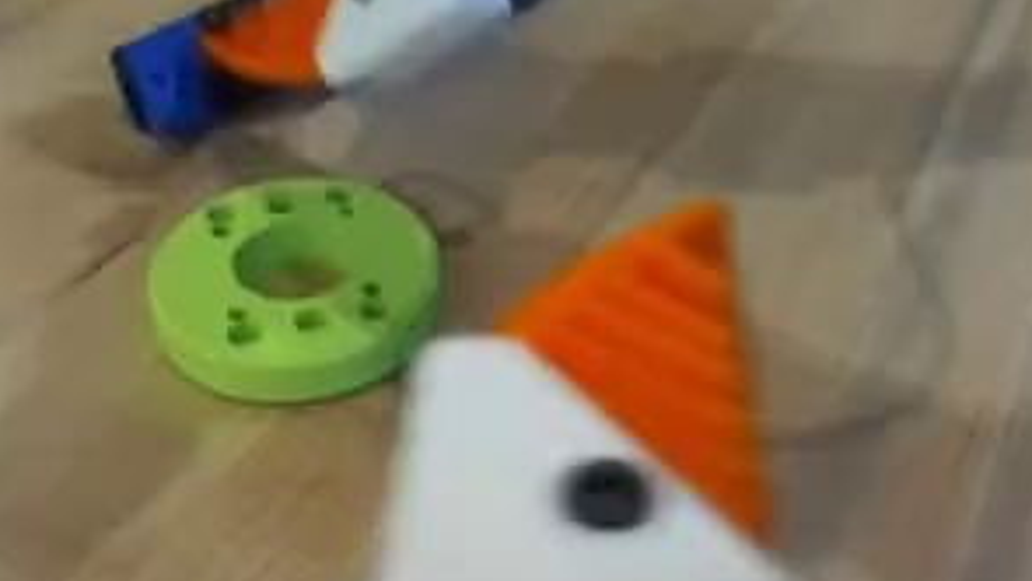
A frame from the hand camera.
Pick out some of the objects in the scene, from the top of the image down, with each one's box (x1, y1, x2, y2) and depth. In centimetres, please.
blue plastic object: [112, 14, 220, 140], 45.2 cm
green round disc: [147, 178, 441, 402], 40.6 cm

